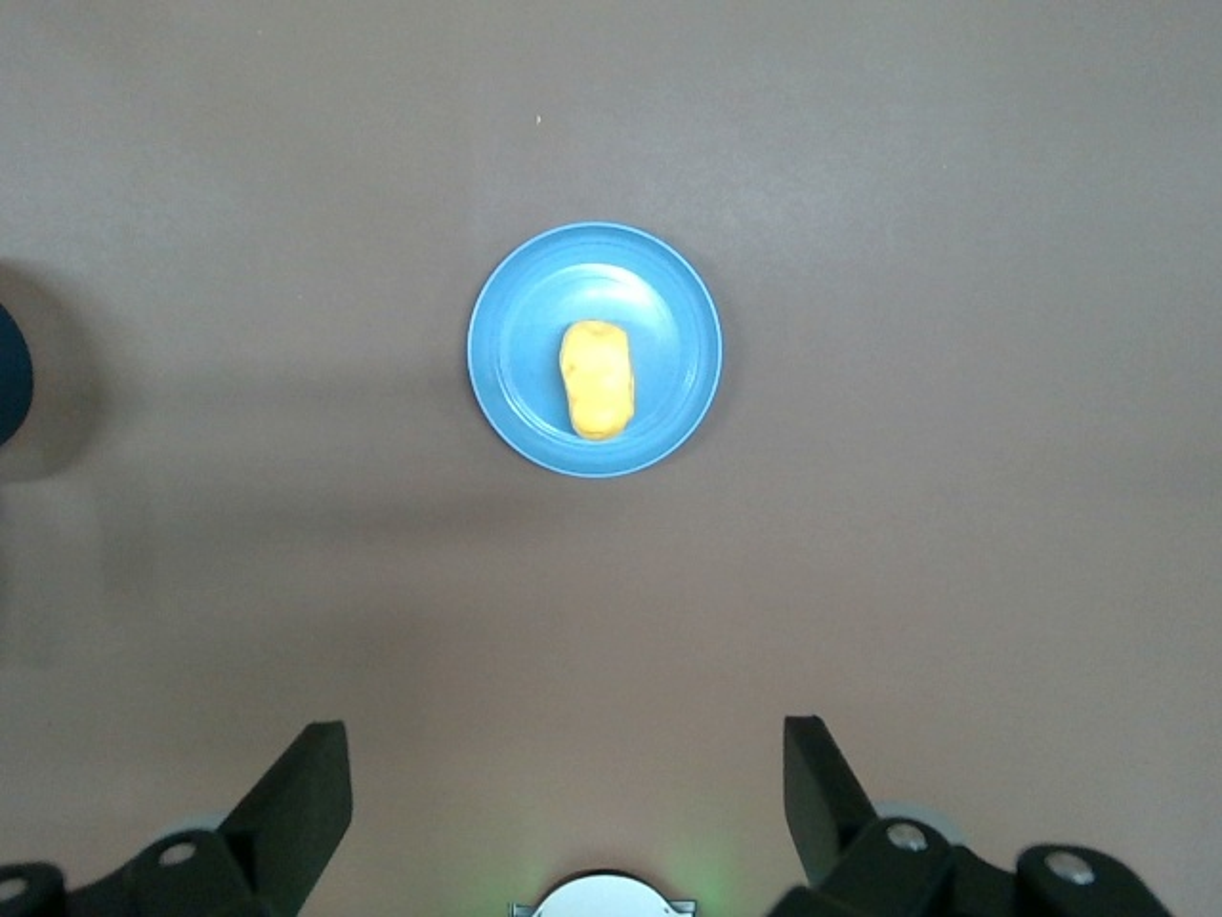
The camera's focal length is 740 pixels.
If the plate at (516, 344) were set centered on the potato, would some of the potato still show around it when seen from above? Answer: no
To fill a windowsill from end to end, which would you need a greater number of, the plate at (516, 344) or the potato? Answer: the potato
